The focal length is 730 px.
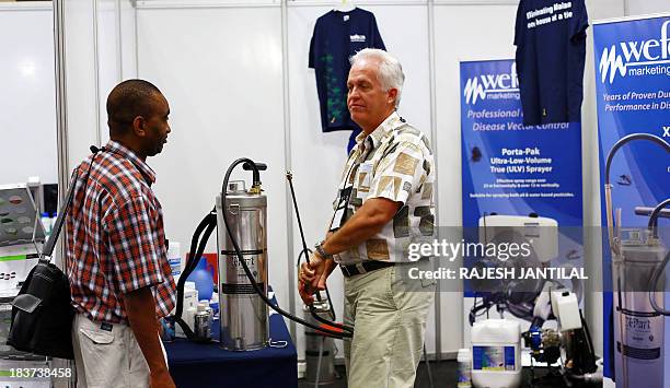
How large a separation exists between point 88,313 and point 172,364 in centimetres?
64

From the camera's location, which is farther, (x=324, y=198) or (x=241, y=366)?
(x=324, y=198)

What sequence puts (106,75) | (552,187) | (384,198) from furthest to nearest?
(552,187), (106,75), (384,198)

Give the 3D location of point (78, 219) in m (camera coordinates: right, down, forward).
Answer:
(-0.65, 0.06, 1.86)

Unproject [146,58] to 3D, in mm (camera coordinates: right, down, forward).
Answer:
(-1341, -964, 5176)

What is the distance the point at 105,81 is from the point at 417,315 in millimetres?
2221

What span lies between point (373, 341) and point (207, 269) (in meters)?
1.91

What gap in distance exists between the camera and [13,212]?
3260 millimetres

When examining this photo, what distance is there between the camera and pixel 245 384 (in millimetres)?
2469

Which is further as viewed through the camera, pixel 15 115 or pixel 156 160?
pixel 156 160

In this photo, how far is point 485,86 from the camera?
16.7 ft

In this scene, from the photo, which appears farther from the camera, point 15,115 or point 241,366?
point 15,115

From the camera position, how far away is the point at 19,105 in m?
4.37

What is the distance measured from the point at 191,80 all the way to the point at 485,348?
2727 mm

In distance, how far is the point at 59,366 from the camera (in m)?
3.02

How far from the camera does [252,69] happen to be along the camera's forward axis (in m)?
5.23

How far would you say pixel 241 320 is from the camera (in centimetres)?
254

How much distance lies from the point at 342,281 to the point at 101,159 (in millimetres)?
3557

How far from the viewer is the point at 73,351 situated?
6.48 ft

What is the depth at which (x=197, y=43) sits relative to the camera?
5199mm

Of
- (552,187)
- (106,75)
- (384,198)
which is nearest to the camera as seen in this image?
(384,198)

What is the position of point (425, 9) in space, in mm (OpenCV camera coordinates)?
(656, -1343, 5289)

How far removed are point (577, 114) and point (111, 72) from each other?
271 centimetres
